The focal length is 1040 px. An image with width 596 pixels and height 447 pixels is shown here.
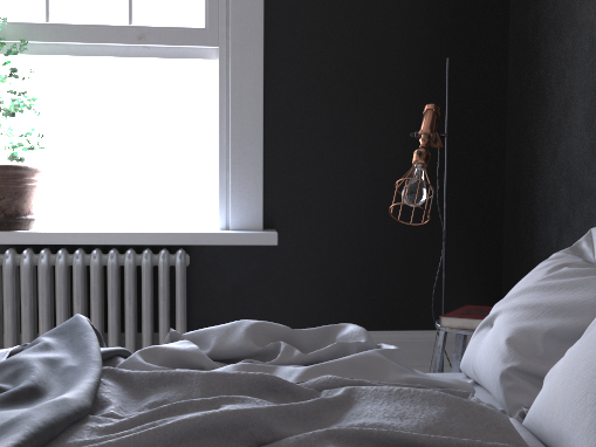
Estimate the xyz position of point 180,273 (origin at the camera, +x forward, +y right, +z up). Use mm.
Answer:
(5456, -607, -261)

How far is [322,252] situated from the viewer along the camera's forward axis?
5887 mm

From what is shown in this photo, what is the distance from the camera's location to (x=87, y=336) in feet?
9.99

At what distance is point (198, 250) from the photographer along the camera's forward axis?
584cm

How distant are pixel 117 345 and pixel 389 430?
11.3 feet

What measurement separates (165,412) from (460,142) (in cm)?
374

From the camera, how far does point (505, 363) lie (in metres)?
2.91

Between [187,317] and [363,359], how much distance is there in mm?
3143

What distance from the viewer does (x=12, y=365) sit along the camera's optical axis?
9.09 feet

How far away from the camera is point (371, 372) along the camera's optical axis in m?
2.80

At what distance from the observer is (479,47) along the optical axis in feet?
19.3

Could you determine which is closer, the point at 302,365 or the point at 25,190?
the point at 302,365

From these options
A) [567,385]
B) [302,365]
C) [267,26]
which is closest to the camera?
[567,385]

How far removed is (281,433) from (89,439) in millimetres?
421

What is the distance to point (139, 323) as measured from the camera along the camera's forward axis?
5.85 metres

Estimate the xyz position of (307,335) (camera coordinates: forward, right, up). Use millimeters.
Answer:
(3093, 29, -334)

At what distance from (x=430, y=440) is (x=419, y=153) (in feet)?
7.80

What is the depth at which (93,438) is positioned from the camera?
230 centimetres

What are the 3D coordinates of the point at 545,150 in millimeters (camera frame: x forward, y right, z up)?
(5168, 1242, 368)

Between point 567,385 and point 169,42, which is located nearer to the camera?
point 567,385

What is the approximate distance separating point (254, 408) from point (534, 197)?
10.9ft

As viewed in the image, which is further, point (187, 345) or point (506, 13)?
point (506, 13)

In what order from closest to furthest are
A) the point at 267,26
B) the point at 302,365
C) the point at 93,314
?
the point at 302,365, the point at 93,314, the point at 267,26
